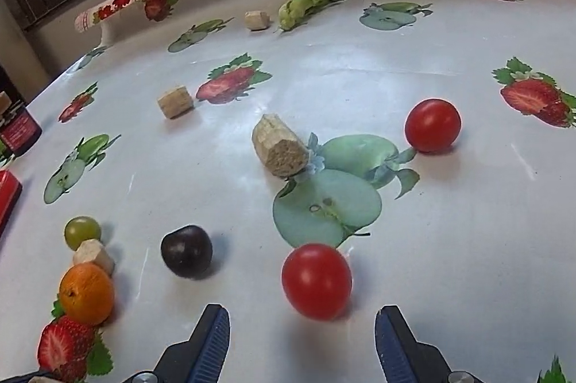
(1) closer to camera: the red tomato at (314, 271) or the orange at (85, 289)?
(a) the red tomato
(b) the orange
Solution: a
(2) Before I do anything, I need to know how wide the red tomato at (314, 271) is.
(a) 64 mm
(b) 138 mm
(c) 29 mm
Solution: c
